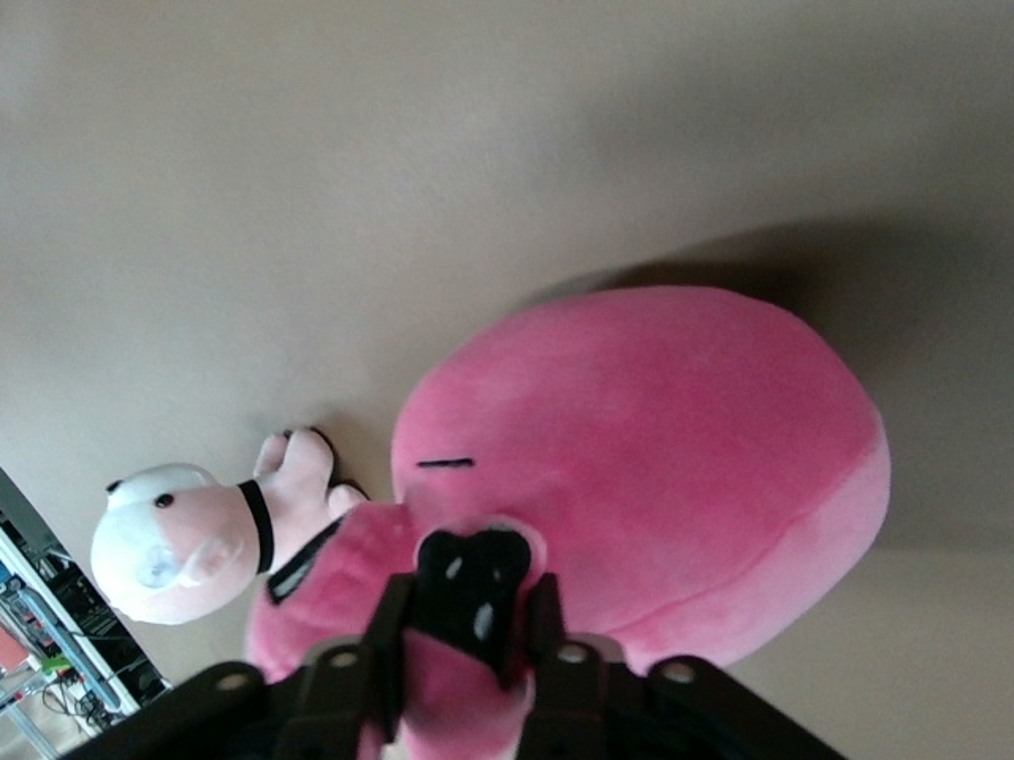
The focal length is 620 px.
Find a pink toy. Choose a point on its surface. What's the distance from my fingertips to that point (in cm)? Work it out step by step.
Where the fingertips would meet: at (470, 605), depth: about 16.4 cm
Pink toy: at (682, 452), depth: about 17.4 cm
Ahead = object depth - fingertip depth = 17.4 - 16.4 = 1.0 cm
Right of the fingertips: about 5.9 cm
Down from the fingertips: about -4.0 cm
Straight-line distance = sqrt(ahead^2 + right^2 + down^2) = sqrt(1.0^2 + 5.9^2 + (-4.0)^2) = 7.2 cm
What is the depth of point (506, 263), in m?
0.311
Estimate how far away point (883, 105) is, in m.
0.196
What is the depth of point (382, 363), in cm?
40.7
